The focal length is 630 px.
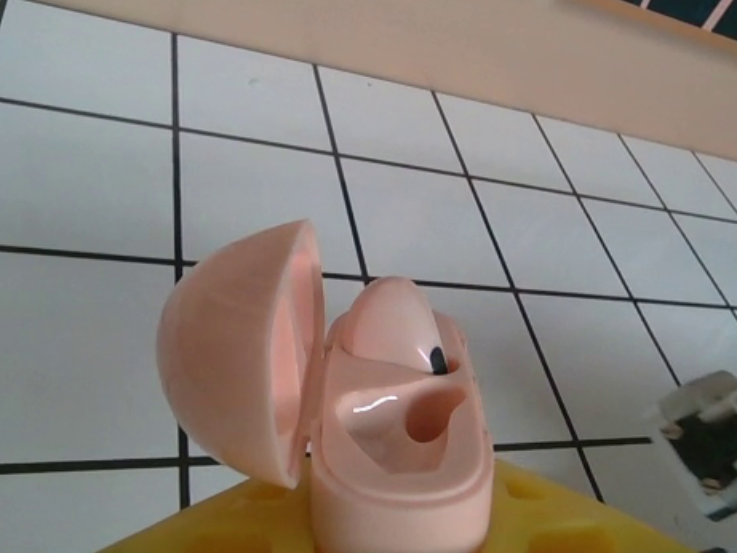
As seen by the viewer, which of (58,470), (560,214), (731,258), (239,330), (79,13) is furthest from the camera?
(731,258)

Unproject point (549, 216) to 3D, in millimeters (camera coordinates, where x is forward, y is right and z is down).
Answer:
(454, 130, -43)

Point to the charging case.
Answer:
(403,465)

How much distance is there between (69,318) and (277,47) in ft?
0.86

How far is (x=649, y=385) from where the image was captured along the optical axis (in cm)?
38.0

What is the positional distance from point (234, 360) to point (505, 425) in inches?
10.93

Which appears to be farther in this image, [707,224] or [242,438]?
[707,224]

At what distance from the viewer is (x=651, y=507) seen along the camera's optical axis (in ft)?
1.05

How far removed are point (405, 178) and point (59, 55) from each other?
0.722 ft

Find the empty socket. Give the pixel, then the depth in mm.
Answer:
(427, 416), 80 mm

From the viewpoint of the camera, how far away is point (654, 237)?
1.613 ft

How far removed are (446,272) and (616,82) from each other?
0.927ft

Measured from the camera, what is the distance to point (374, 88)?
472 millimetres

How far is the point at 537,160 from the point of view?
497mm

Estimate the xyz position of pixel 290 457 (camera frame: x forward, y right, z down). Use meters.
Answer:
(0.069, -0.008, 0.020)

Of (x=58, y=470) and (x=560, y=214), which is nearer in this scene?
(x=58, y=470)

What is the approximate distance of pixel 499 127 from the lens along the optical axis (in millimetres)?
507

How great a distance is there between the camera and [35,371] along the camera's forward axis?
24.9 centimetres

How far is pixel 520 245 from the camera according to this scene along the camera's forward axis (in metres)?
0.42

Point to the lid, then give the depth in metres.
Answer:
[245, 354], 0.063 metres

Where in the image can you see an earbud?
(403, 338)
